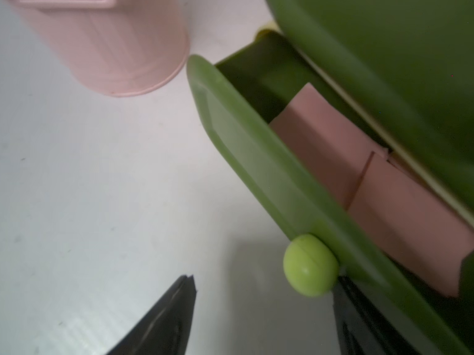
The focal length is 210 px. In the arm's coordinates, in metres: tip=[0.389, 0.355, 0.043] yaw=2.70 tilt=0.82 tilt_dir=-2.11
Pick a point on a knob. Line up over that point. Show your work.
Knob: pixel (309, 265)
Where the gripper would land: (254, 278)
Error right in the image ~ 0.016 m
Error up in the image ~ 0.010 m
Image right, in the arm's axes = (cos(yaw), sin(yaw)) = (cos(2.70), sin(2.70)) = (-0.904, 0.427)
Image up, in the arm's axes = (-sin(yaw), cos(yaw)) = (-0.427, -0.904)
Move = error right * image right + error up * image up = 0.016 * (-0.904, 0.427) + 0.010 * (-0.427, -0.904) = (-0.019, -0.002) m
New position = tip + move = (0.389, 0.355) + (-0.019, -0.002) = (0.370, 0.353) m
Distance to move = sqrt((-0.019)**2 + (-0.002)**2) = 0.019 m
Lined up to begin with (within 0.02 m)? 0.019 < 0.02, so yes
